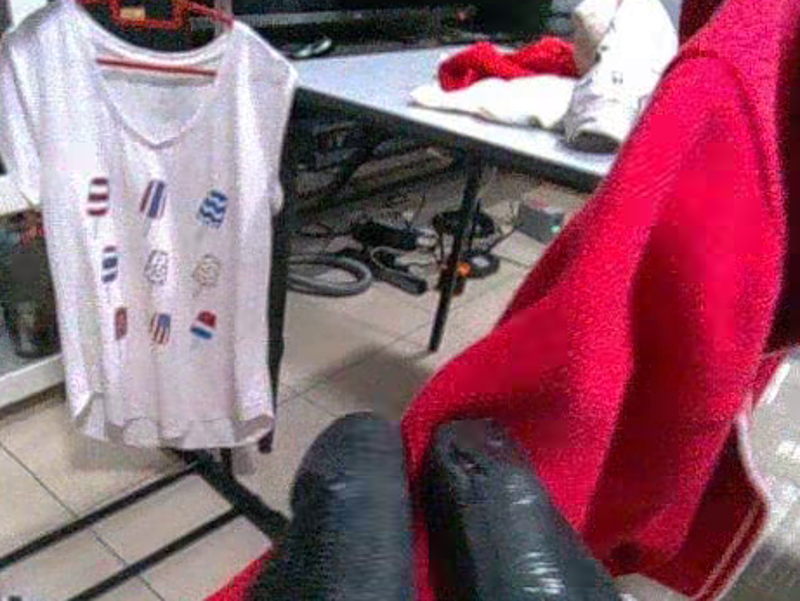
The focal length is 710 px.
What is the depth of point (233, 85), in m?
0.849
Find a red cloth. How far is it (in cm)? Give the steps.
Location: (481, 61)
Edge pixels: (439, 69), (573, 55)
Size in pixels = sqrt((573 - 439)^2 + (69 - 55)^2) = 135 px
Actual size: about 18.3 cm
Distance from the camera = focal length * actual size / size in pixels = 710 * 18.3 / 135 = 96.2 cm
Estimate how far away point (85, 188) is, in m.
0.876
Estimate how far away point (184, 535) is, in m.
1.151
